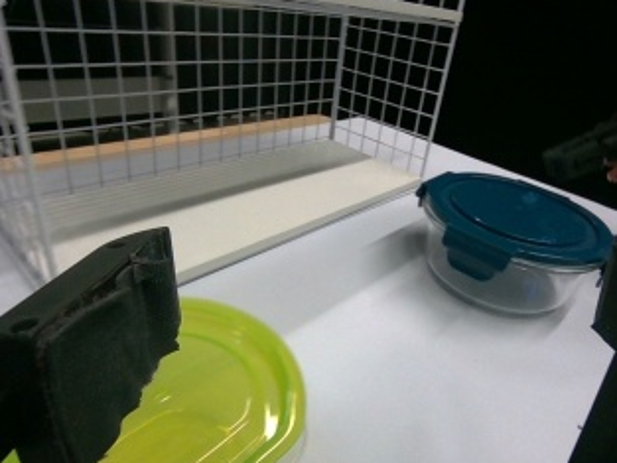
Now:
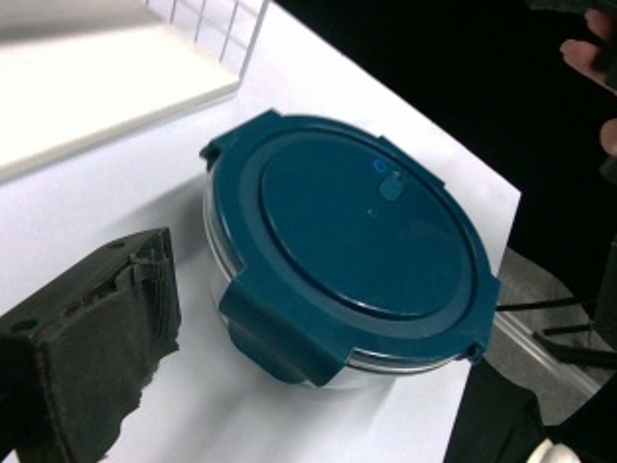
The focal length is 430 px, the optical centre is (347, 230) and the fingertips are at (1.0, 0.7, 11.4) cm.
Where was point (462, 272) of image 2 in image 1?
[587, 231]
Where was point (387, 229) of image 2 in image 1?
[531, 212]
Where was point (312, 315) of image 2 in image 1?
[494, 238]
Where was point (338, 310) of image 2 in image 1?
[509, 239]
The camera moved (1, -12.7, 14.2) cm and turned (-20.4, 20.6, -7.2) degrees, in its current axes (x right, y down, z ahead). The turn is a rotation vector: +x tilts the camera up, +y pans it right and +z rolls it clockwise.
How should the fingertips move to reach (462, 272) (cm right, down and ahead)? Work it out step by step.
In image 1: (587, 231)
Lens distortion: small
With the camera's turn undone = (587, 231) rotated by (20.4, -20.6, 7.2) degrees = (425, 99)
Shift in y = 99 - 272 = -173 px
Pixels from centre = 99 - 230 = -131 px
Depth = (focal length * move down - pixels from centre * move ahead) / shift = (430 * (-12.7) - (-131) * 14.2) / (-173) = (-5461 - (-1860.2)) / (-173) = -3600.8 / (-173) = 20.8 cm
Right of the camera = (x - centre x) * depth / focal length = (462 - 347) * 20.8 / 430 = 5.6 cm
Down from the camera = (y - centre y) * depth / focal length = (272 - 230) * 20.8 / 430 = 2.0 cm
From the fingertips = (right, down, depth) - fingertips = (5.6, 2.0, 20.8) - (1.0, 0.7, 11.4) = (4.6, 1.3, 9.4) cm
Between the fingers? no
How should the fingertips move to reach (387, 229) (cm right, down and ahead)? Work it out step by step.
In image 1: (531, 212)
Lens distortion: small
With the camera's turn undone = (531, 212) rotated by (20.4, -20.6, 7.2) degrees = (382, 71)
Shift in y = 71 - 229 = -158 px
Pixels from centre = 71 - 230 = -159 px
Depth = (focal length * move down - pixels from centre * move ahead) / shift = (430 * (-12.7) - (-159) * 14.2) / (-158) = (-5461 - (-2257.8)) / (-158) = -3203.2 / (-158) = 20.3 cm
Right of the camera = (x - centre x) * depth / focal length = (387 - 347) * 20.3 / 430 = 1.9 cm
Down from the camera = (y - centre y) * depth / focal length = (229 - 230) * 20.3 / 430 = 0.0 cm
From the fingertips = (right, down, depth) - fingertips = (1.9, 0.0, 20.3) - (1.0, 0.7, 11.4) = (0.9, -0.7, 8.9) cm
Between the fingers? no
